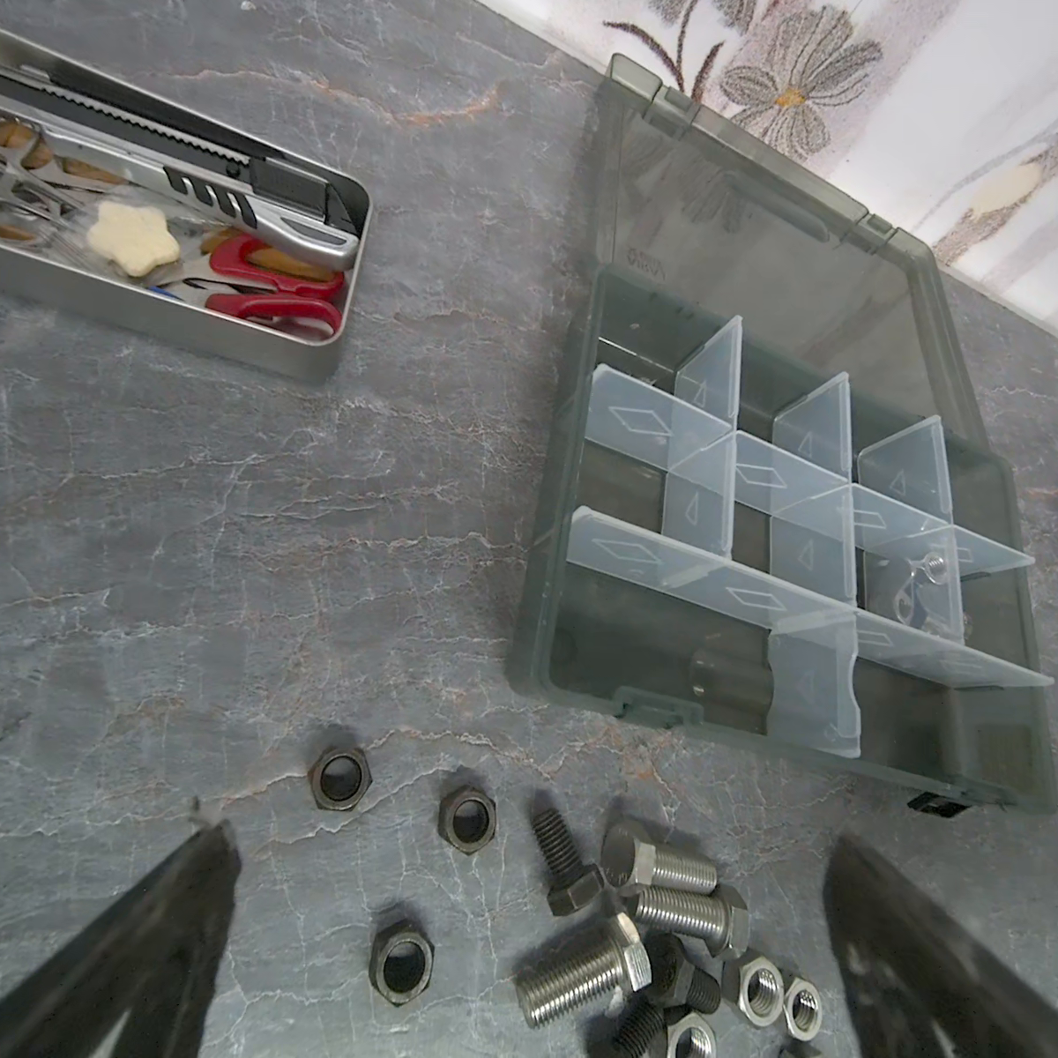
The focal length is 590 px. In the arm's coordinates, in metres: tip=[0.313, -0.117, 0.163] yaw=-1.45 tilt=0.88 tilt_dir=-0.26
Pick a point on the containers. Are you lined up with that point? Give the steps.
Containers: pixel (633, 468)
Going straight down, the gripper lands at: (367, 790)
Gap right in the image ~ 0.128 m
Gap up in the image ~ 0.144 m
Image right, in the arm's axes = (cos(yaw), sin(yaw)) = (cos(-1.45), sin(-1.45)) = (0.121, -0.993)
Image up, in the arm's axes = (-sin(yaw), cos(yaw)) = (0.993, 0.121)
Move = gap right * image right + gap up * image up = 0.128 * (0.121, -0.993) + 0.144 * (0.993, 0.121) = (0.158, -0.110) m
New position = tip + move = (0.313, -0.117) + (0.158, -0.110) = (0.471, -0.227) m
Distance to move = sqrt(0.158**2 + (-0.110)**2) = 0.193 m
Lined up (within 0.02 m)? 0.193 >= 0.02, so no
